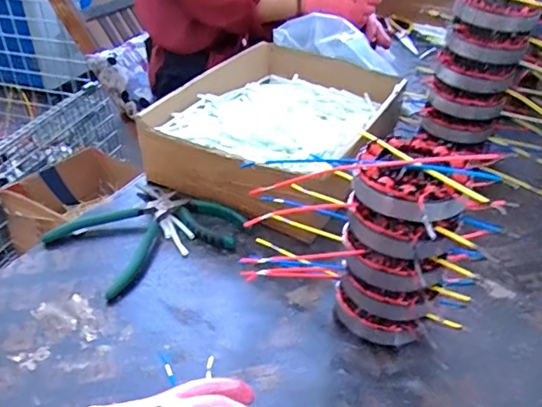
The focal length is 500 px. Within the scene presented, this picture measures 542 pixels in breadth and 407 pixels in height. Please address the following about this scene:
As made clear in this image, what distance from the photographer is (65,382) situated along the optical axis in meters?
0.398

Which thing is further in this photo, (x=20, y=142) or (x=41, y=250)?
(x=20, y=142)

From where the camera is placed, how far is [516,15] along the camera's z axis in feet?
1.692

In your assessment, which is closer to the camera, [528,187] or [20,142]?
[528,187]

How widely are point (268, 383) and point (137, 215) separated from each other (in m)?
0.248

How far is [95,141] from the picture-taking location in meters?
1.326

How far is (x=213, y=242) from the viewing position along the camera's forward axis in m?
0.532

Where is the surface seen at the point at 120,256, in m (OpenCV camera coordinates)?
(-0.155, 0.055, 0.511)

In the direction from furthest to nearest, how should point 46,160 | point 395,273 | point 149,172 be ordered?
point 46,160
point 149,172
point 395,273

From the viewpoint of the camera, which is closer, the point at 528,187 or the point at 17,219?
the point at 528,187

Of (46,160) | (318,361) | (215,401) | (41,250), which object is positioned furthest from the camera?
(46,160)

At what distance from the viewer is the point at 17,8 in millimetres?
1308

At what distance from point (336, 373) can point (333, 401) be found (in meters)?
0.026

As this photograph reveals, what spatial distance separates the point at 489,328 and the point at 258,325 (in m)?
0.215

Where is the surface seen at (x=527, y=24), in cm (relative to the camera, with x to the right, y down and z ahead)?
(27.0, -18.9, 52.2)

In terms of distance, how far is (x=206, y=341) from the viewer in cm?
43.8

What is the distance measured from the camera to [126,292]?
0.482m

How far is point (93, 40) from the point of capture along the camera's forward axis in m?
1.185

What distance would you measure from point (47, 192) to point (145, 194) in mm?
647

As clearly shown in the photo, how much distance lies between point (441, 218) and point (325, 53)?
48.4cm

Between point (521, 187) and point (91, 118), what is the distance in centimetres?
106.7

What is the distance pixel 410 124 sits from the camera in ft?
2.126

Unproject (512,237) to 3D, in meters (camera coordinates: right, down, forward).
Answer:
(0.275, 0.039, 0.566)
